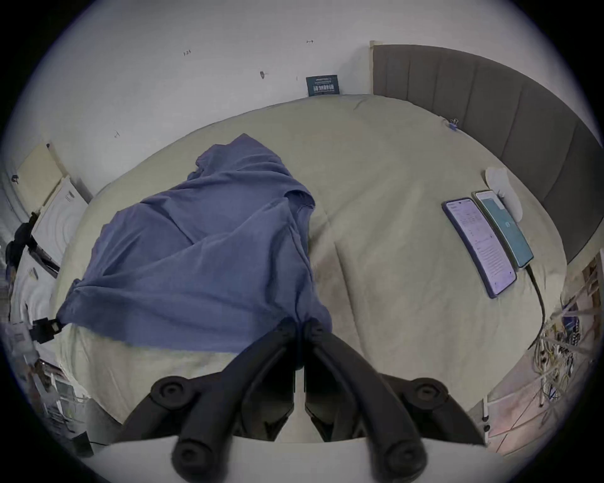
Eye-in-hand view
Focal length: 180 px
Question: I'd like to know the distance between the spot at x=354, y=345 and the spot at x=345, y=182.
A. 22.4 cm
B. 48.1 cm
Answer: A

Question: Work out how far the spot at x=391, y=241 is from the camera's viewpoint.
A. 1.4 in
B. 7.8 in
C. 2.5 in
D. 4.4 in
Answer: B

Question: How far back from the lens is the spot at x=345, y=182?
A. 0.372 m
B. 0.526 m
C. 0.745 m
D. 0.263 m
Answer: D

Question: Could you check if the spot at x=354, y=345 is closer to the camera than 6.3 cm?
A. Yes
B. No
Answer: B

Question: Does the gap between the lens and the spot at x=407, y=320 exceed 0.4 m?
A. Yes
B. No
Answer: B

